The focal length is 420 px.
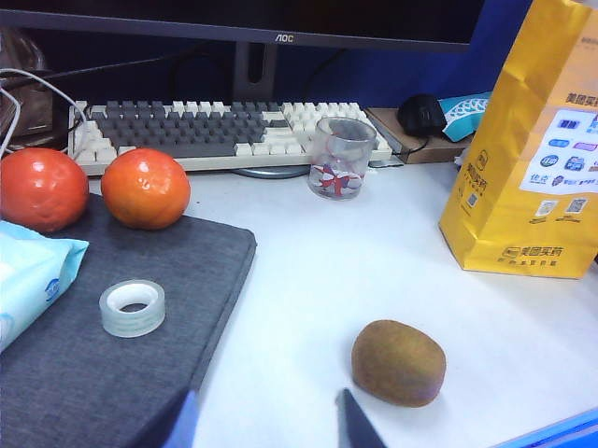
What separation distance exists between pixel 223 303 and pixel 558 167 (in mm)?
340

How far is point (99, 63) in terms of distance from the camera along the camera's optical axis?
1.930 feet

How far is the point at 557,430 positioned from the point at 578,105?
0.894 ft

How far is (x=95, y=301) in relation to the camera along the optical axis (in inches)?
13.36

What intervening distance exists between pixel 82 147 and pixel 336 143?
30.1cm

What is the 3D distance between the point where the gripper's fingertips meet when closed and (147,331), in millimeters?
257

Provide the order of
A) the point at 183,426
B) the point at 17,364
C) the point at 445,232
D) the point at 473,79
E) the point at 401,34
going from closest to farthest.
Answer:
the point at 183,426, the point at 17,364, the point at 445,232, the point at 401,34, the point at 473,79

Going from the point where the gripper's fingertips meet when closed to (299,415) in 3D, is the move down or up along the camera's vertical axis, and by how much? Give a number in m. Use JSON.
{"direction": "down", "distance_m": 0.102}

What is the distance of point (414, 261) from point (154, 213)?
0.933 ft

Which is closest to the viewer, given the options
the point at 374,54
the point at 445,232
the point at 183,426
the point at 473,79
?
the point at 183,426

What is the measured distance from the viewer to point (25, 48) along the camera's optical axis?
483 mm

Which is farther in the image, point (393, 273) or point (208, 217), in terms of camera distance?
point (208, 217)

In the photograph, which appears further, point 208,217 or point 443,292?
point 208,217

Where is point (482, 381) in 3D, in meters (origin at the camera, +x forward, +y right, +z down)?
(0.364, 0.150, 0.133)

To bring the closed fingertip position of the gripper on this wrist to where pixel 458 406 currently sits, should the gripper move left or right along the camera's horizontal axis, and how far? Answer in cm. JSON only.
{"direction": "right", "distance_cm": 13.0}

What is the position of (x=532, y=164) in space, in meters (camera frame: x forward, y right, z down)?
(0.407, 0.215, -0.058)

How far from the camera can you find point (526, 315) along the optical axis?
440 mm

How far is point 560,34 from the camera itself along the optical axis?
0.36 m

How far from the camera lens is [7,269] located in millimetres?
303

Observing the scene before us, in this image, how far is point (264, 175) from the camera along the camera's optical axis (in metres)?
0.58

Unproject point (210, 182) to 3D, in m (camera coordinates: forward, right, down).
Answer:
(0.558, -0.127, -0.056)

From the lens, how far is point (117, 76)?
0.61 metres

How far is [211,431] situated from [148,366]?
0.06 m

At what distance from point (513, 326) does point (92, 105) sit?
22.53 inches

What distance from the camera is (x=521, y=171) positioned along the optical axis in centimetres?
41.1

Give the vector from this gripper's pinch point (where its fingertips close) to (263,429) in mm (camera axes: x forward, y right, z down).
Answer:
(206, -21, 107)

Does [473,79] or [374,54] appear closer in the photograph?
[374,54]
